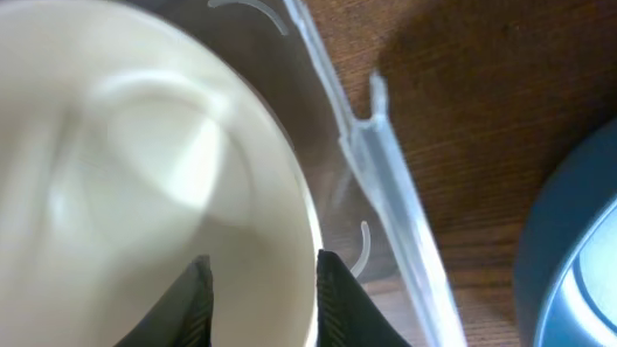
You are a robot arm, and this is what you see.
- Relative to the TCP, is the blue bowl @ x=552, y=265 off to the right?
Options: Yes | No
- Yes
